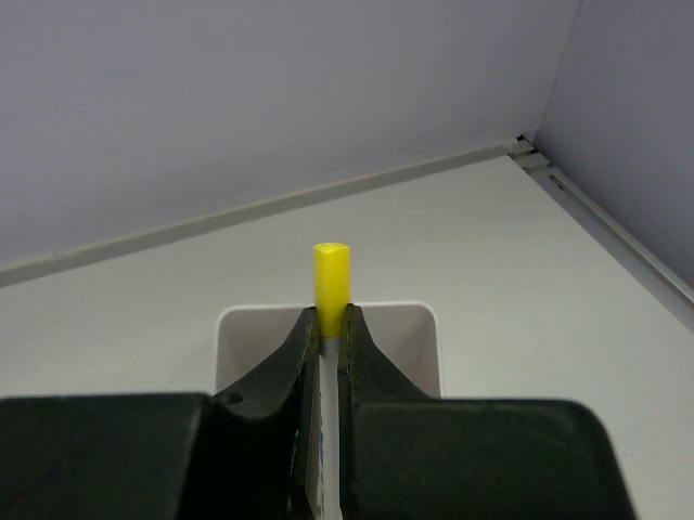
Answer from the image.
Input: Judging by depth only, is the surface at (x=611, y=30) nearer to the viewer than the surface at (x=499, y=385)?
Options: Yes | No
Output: No
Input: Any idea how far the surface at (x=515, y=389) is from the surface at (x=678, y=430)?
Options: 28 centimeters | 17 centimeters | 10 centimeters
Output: 10 centimeters
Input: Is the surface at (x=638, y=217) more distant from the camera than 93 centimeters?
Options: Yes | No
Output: No
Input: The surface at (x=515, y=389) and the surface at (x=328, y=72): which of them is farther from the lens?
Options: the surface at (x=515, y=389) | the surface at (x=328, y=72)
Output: the surface at (x=328, y=72)
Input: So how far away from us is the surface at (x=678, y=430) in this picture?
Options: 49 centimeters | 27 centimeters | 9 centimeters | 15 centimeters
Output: 27 centimeters
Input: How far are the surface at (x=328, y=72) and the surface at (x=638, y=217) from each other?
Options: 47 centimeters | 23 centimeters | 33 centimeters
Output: 33 centimeters
